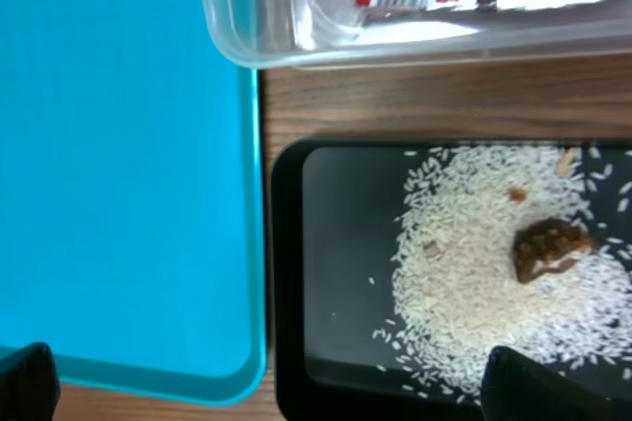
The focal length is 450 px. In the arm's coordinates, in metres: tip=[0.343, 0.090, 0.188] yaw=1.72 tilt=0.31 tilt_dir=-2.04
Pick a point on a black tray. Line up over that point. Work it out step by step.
Black tray: at (336, 178)
Where the gripper would land: (348, 188)
Offset right in the image: about -0.007 m
Offset up in the image: about 0.006 m
Image right, in the arm's axes = (cos(yaw), sin(yaw)) = (cos(1.72), sin(1.72)) = (-0.149, 0.989)
Image up, in the arm's axes = (-sin(yaw), cos(yaw)) = (-0.989, -0.149)
Move = offset right * image right + offset up * image up = -0.007 * (-0.149, 0.989) + 0.006 * (-0.989, -0.149) = (-0.005, -0.008) m
New position = tip + move = (0.343, 0.090) + (-0.005, -0.008) = (0.338, 0.082) m
Length of the move = sqrt((-0.005)^2 + (-0.008)^2) = 0.009 m
Lined up already (within 0.02 m)? 0.009 < 0.02, so yes
